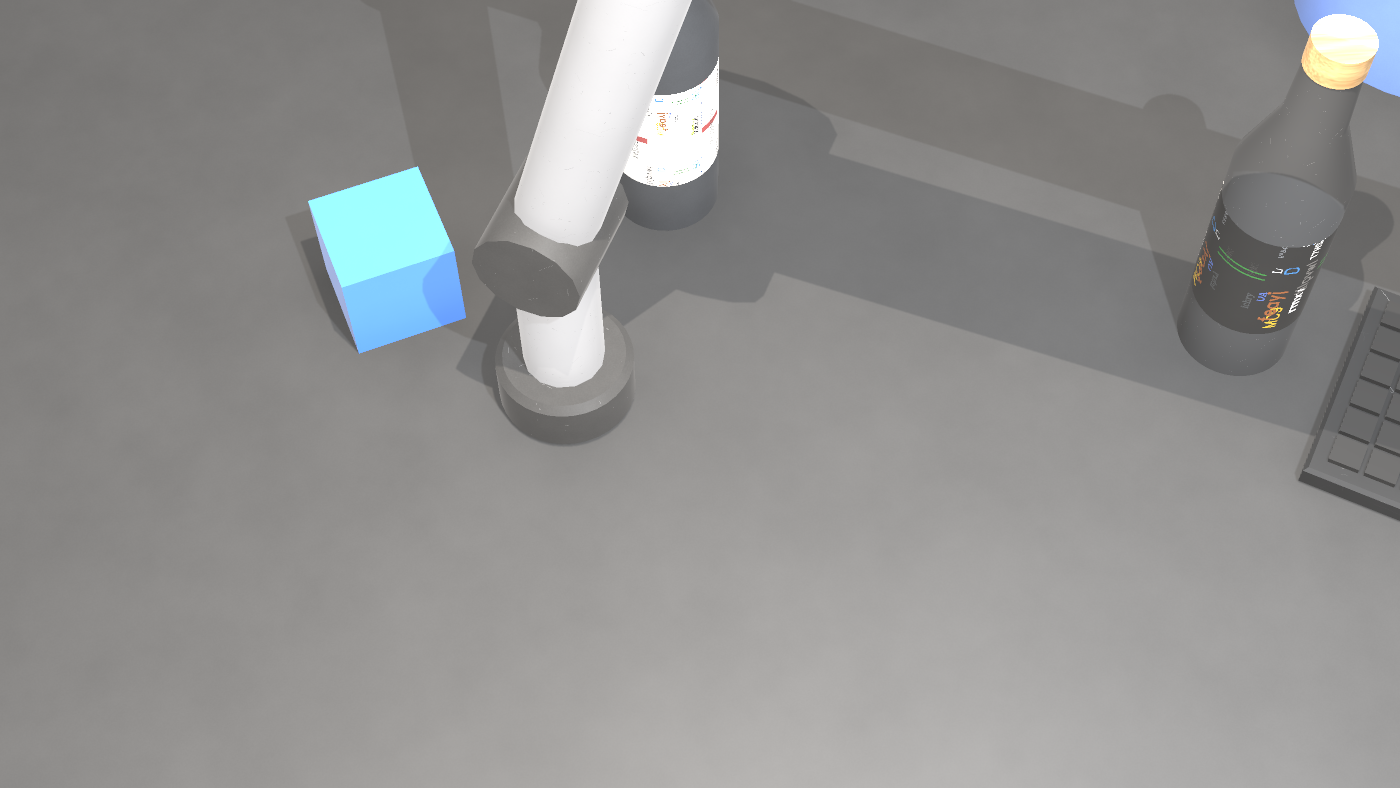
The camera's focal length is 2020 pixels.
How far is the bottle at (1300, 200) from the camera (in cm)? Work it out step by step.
True span ≈ 5.9 cm
Edge pixels: (1227, 171), (1342, 217)
Span in the image = sqrt((1342 - 1227)^2 + (217 - 171)^2) = 124 px
Depth = focal length * true span / span in the image = 2020 * 5.9 / 124 = 96.1 cm
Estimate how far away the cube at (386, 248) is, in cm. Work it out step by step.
True span ≈ 8.5 cm
Edge pixels: (364, 183), (415, 334)
Span in the image = sqrt((415 - 364)^2 + (334 - 183)^2) = 159 px
Depth = focal length * true span / span in the image = 2020 * 8.5 / 159 = 108.0 cm
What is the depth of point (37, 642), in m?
1.001
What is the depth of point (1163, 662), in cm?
99.3
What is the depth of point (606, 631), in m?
1.004
